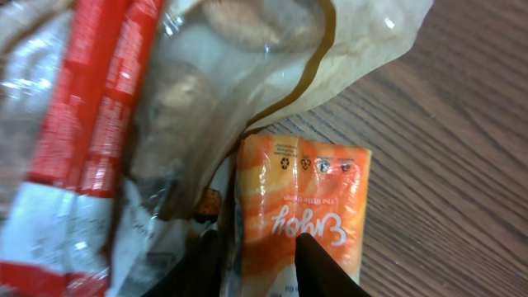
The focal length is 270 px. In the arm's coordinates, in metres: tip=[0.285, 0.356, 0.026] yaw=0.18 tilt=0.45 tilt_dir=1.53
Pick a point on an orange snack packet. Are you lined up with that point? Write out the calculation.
Orange snack packet: pixel (303, 176)
Spot straight below the gripper: (260, 242)
Error right in the image ≈ 0.016 m
Error up in the image ≈ 0.023 m
Image right, in the arm's axes = (cos(yaw), sin(yaw)) = (cos(0.18), sin(0.18)) = (0.984, 0.179)
Image up, in the arm's axes = (-sin(yaw), cos(yaw)) = (-0.179, 0.984)
Move = error right × image right + error up × image up = 0.016 × (0.984, 0.179) + 0.023 × (-0.179, 0.984) = (0.012, 0.025) m
New position = tip + move = (0.285, 0.356) + (0.012, 0.025) = (0.297, 0.381) m
Length of the move = √(0.012² + 0.025²) = 0.028 m
Lined up (within 0.02 m)? 0.028 ≥ 0.02, so no
